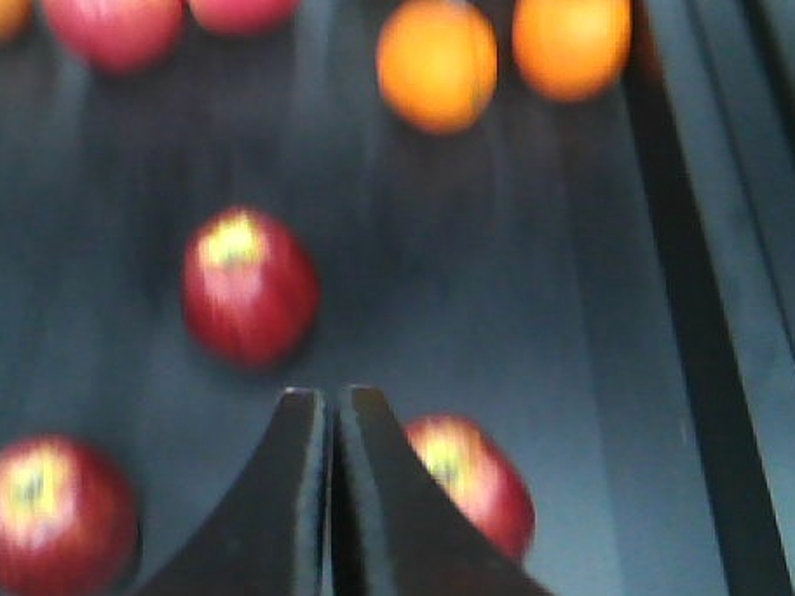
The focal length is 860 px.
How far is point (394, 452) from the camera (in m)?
0.097
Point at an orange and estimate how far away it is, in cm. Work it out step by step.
Position in the image: (438, 47)
Edges: (377, 63), (496, 63)
Apparent size = 496 - 377 = 119 px
True size ≈ 7.2 cm
Distance from the camera = focal length × true size / apparent size = 860 × 7.2 / 119 = 52.0 cm
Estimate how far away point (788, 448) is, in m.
0.373
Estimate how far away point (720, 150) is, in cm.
45.6
